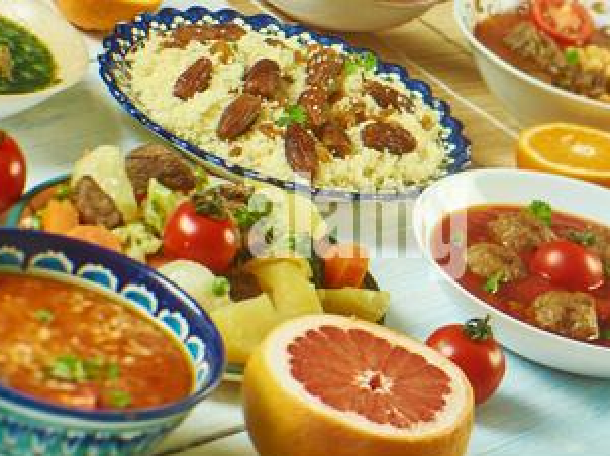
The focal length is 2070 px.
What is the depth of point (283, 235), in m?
1.044
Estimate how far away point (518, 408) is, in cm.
105.3
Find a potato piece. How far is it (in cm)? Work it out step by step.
Location: (287, 287)
Opposite edges: (253, 261), (320, 313)
Span in the image = sqrt((320 - 253)**2 + (313 - 261)**2) = 85 px
Real span ~ 4.2 cm
Distance = focal length * real span / span in the image = 2070 * 4.2 / 85 = 102.3 cm
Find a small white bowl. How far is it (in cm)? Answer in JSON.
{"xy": [608, 216], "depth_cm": 119.7}
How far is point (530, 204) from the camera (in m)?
1.189
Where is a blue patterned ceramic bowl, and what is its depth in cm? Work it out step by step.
Location: (261, 23)
Opposite edges: (104, 47), (467, 156)
Span in the image = sqrt((467 - 104)**2 + (156 - 47)**2) = 379 px
Real span ~ 22.3 cm
Distance = focal length * real span / span in the image = 2070 * 22.3 / 379 = 121.8 cm
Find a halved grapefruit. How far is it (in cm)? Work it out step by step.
Location: (354, 394)
Opposite edges: (245, 380), (471, 410)
Span in the image = sqrt((471 - 245)**2 + (410 - 380)**2) = 228 px
Real span ~ 10.4 cm
Distance = focal length * real span / span in the image = 2070 * 10.4 / 228 = 94.4 cm
